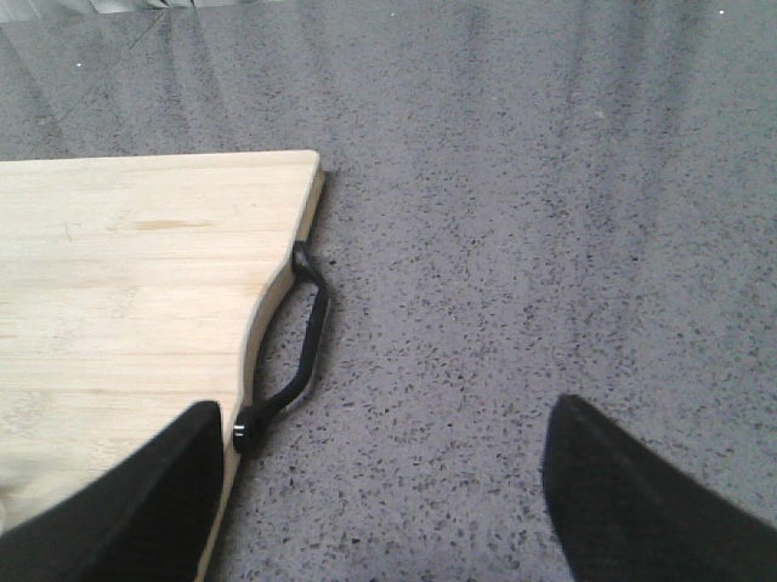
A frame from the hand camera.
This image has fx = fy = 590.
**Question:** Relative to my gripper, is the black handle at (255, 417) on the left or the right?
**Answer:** Left

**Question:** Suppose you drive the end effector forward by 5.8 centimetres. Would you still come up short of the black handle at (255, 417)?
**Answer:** Yes

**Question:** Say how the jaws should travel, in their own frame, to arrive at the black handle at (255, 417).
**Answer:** Left 5.1 centimetres; down 5.7 centimetres; forward 9.4 centimetres

